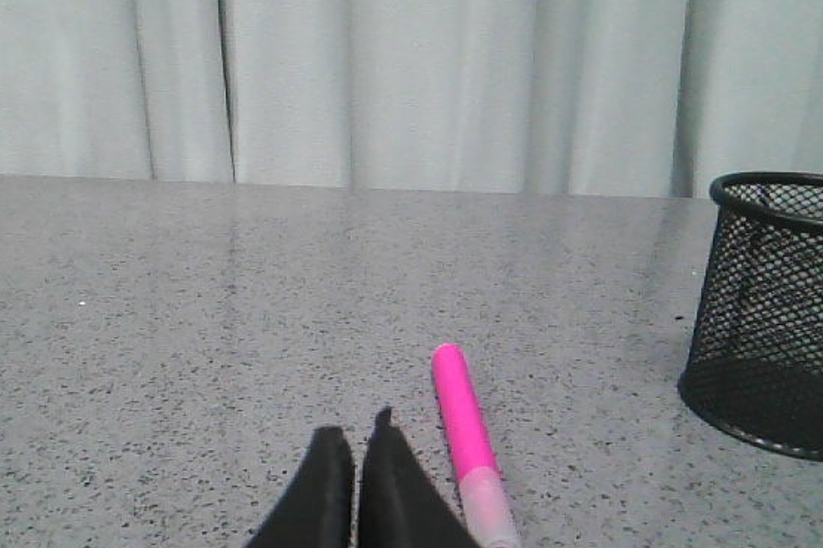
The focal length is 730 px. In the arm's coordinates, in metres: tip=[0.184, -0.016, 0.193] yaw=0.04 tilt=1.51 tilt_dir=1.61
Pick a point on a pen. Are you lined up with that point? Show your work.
Pen: pixel (489, 522)
Spot straight below the gripper: below the image
Gap right in the image ≈ 0.048 m
Gap up in the image ≈ 0.091 m
Image right, in the arm's axes = (cos(yaw), sin(yaw)) = (cos(0.04), sin(0.04)) = (0.999, 0.040)
Image up, in the arm's axes = (-sin(yaw), cos(yaw)) = (-0.040, 0.999)
Move = gap right × image right + gap up × image up = 0.048 × (0.999, 0.040) + 0.091 × (-0.040, 0.999) = (0.044, 0.093) m
New position = tip + move = (0.184, -0.016) + (0.044, 0.093) = (0.228, 0.077) m
Length of the move = √(0.044² + 0.093²) = 0.103 m
Lined up (within 0.02 m)? 0.103 ≥ 0.02, so no
